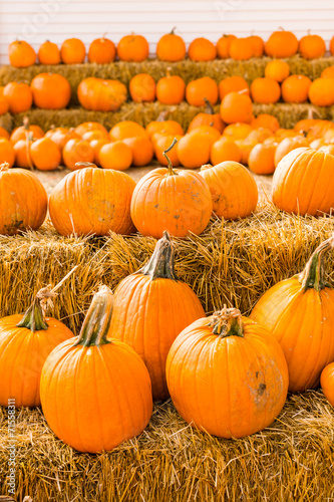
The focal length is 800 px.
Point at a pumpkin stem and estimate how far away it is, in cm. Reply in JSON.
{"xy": [97, 319], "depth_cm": 178.9}
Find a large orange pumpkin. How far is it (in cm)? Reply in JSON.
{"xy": [96, 385], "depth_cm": 177.4}
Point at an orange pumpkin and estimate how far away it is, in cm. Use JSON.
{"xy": [154, 318], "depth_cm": 196.6}
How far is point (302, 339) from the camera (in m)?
1.957
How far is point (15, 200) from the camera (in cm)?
224.6
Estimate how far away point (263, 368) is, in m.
1.792
